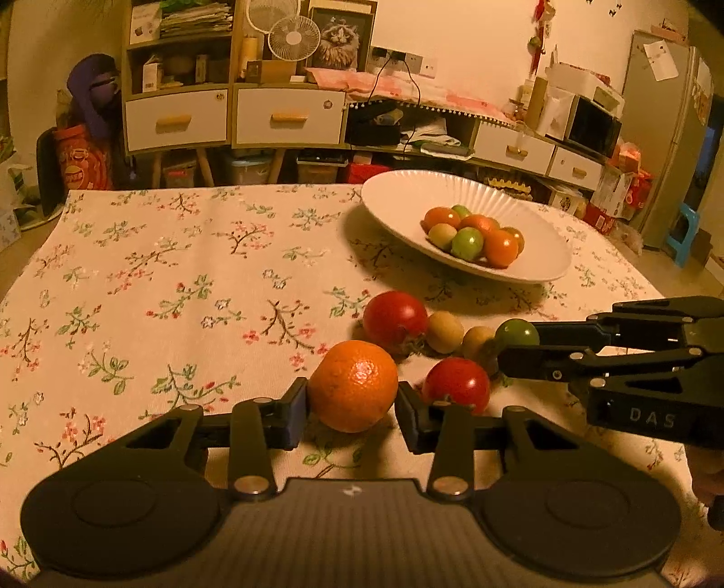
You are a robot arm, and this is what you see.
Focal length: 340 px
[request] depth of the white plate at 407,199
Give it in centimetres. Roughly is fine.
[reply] 34 centimetres.
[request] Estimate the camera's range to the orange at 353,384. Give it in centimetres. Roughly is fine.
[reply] 13 centimetres.
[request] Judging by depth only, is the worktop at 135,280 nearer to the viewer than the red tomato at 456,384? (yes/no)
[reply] No.
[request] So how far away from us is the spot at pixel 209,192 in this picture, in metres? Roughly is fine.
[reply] 0.34 metres.
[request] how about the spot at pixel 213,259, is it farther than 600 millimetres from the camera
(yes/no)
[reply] No.
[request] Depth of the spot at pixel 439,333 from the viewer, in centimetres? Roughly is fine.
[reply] 20 centimetres.
